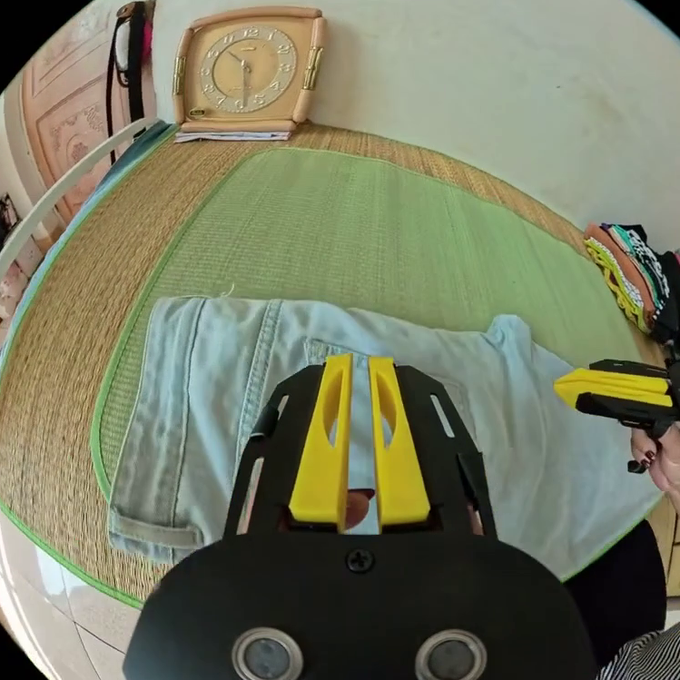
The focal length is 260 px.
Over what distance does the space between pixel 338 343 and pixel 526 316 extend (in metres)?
0.42

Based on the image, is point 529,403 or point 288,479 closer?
point 288,479

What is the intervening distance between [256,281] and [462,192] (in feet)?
2.08

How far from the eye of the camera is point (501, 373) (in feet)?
1.06

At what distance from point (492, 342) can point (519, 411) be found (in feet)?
0.37

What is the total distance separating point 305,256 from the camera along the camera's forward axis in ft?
1.37

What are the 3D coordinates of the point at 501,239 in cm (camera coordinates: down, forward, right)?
(-27.0, 55.1, 40.7)

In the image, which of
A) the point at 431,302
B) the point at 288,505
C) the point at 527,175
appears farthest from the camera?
the point at 527,175

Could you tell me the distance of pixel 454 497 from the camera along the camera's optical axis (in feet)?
0.19

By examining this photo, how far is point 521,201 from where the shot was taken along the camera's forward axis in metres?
0.72

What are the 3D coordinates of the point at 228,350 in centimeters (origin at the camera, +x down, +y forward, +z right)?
(1.0, 26.0, -12.0)

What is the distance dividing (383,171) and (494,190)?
424mm

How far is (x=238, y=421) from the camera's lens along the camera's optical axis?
0.24m

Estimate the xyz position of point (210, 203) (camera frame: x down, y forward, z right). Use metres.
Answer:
(-0.288, 0.459, -0.272)

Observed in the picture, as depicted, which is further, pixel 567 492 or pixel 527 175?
pixel 527 175

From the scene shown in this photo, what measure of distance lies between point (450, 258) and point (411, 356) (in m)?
0.30

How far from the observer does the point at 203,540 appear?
0.18 meters

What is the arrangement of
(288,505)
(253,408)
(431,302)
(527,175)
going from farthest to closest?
(527,175) → (431,302) → (253,408) → (288,505)

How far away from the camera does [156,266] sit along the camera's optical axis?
369 mm

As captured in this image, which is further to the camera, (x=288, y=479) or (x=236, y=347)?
(x=236, y=347)

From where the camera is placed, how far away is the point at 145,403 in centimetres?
24.1

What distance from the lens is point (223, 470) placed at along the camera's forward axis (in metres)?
0.22

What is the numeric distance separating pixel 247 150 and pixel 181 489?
0.79 metres
